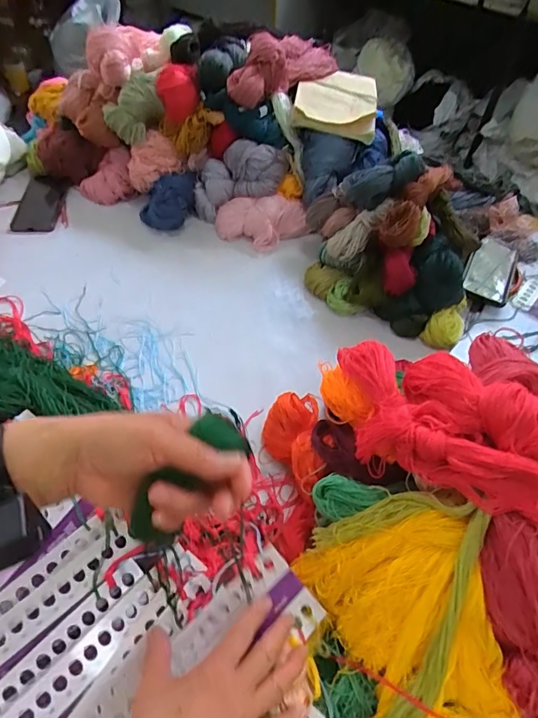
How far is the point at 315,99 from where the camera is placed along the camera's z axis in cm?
80.8

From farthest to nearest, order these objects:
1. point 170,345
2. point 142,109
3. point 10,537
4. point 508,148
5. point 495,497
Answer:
point 508,148
point 142,109
point 170,345
point 495,497
point 10,537

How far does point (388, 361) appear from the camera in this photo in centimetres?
49.0

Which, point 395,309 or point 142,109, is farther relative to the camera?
point 142,109

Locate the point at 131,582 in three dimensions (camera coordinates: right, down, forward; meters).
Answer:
(-0.120, 0.196, 0.406)

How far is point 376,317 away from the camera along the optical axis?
0.745 meters

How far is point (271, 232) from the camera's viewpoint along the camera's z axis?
819 mm

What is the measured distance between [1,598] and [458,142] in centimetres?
249.4

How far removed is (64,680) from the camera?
1.168 ft

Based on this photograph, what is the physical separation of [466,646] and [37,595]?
0.359 metres

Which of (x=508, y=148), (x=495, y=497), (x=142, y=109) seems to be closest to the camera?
(x=495, y=497)

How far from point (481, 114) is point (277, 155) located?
5.864 ft

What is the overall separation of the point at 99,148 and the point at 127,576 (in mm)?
780

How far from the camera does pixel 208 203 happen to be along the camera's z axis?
86.7 cm

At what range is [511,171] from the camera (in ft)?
6.528

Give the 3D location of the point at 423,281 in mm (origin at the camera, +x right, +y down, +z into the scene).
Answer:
(229, -114, 684)

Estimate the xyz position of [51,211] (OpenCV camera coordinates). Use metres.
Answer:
(-0.406, -0.275, 0.866)

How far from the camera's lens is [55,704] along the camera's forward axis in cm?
34.7

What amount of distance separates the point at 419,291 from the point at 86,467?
1.811 ft

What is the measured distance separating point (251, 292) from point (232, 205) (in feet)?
0.644

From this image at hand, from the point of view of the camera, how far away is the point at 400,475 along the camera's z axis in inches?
18.26

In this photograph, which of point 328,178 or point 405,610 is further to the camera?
point 328,178

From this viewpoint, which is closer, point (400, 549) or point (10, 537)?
point (10, 537)
